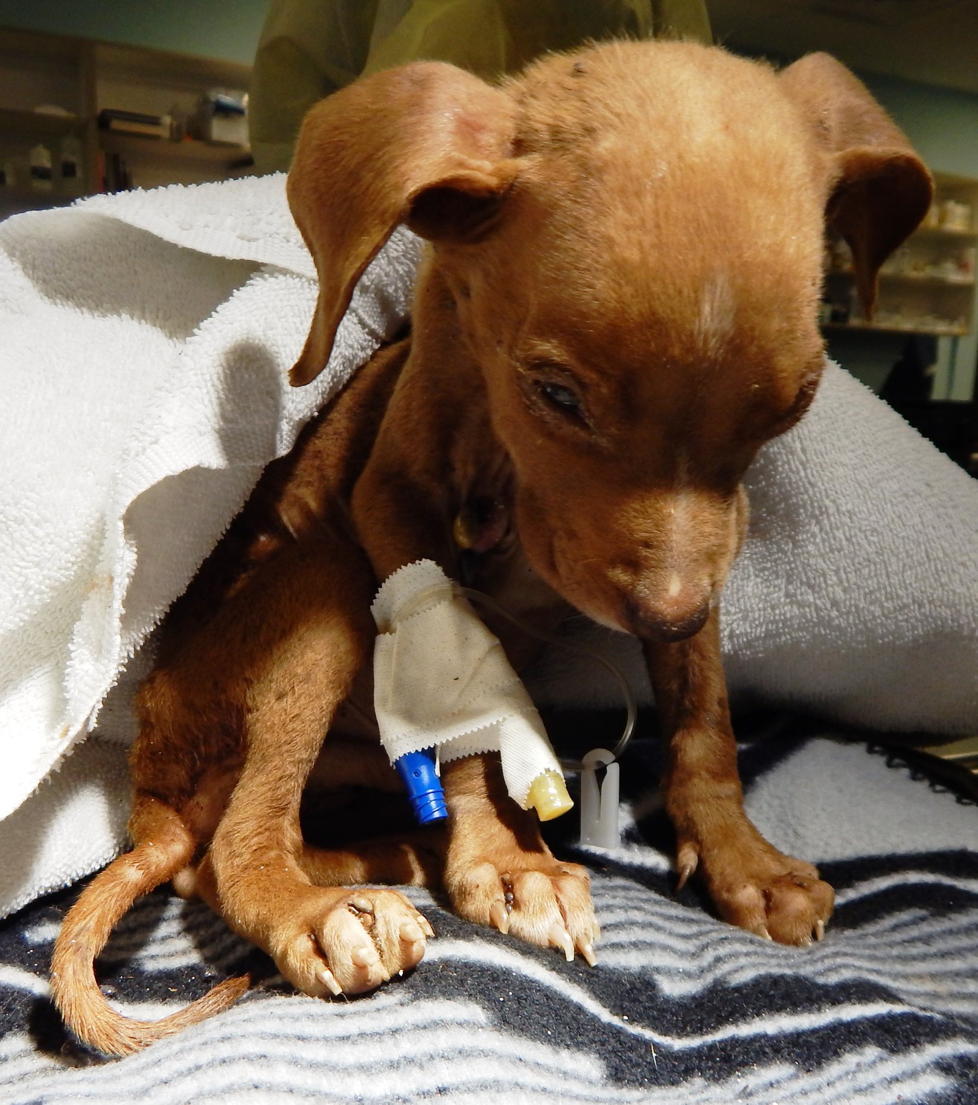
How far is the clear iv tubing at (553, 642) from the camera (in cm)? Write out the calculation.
Opposite edges: (469, 587), (577, 773)
Real size ≈ 5.3 cm
Size in pixels = √((577 - 469)² + (773 - 587)²) = 215 px
Focal length ≈ 1020 px
Depth = focal length × real size / size in pixels = 1020 × 5.3 / 215 = 25.1 cm
